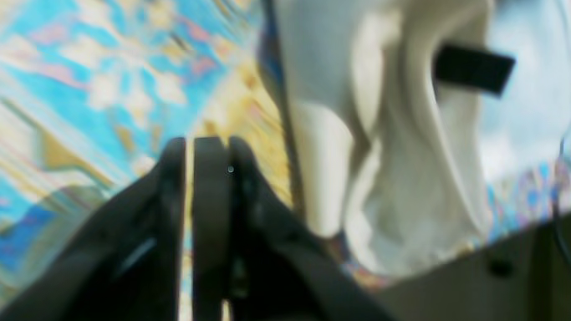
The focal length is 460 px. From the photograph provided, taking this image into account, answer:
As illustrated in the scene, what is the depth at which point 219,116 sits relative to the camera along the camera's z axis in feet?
0.735

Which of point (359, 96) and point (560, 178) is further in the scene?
point (560, 178)

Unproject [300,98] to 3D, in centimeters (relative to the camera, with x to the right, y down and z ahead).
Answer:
(0.6, -3.3, 24.9)

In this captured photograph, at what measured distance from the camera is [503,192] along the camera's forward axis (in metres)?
0.399

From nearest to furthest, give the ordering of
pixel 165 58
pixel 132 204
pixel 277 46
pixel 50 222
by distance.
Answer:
pixel 132 204
pixel 50 222
pixel 165 58
pixel 277 46

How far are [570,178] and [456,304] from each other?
1.372m

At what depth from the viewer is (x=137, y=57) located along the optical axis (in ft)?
0.643

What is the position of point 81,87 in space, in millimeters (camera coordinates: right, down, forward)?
(-85, -31, 180)

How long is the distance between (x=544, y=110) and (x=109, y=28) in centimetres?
37.2

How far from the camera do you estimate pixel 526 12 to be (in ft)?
1.281

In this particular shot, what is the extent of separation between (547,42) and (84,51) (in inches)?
14.65

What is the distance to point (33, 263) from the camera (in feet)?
0.539

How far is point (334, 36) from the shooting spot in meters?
0.243

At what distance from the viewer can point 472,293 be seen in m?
1.765

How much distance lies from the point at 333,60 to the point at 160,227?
17.7 cm

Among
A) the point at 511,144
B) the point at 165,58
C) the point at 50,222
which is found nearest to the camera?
the point at 50,222

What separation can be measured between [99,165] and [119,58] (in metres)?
0.047

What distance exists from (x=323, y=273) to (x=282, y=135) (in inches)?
7.01

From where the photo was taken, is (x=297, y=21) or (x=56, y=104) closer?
(x=56, y=104)

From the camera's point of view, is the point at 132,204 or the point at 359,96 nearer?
the point at 132,204

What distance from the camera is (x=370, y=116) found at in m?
0.261

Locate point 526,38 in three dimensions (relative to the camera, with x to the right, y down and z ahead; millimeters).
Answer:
(181, -93, 393)

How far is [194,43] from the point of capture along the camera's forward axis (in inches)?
8.46
